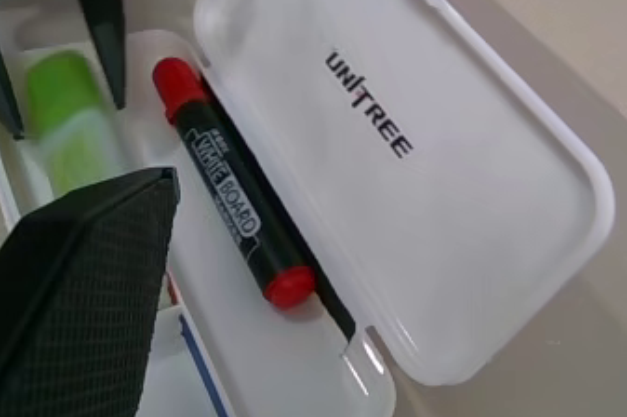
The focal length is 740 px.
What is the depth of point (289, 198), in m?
0.26
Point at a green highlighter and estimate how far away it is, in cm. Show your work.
Position in the image: (77, 140)
Edges: (33, 133), (107, 106)
Size in the image = √((107 - 33)² + (133 - 106)²) = 79 px
True size ≈ 2.8 cm
Distance = focal length · true size / size in the image = 740 · 2.8 / 79 = 26.2 cm
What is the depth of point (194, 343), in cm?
22.8
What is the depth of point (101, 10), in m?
0.28
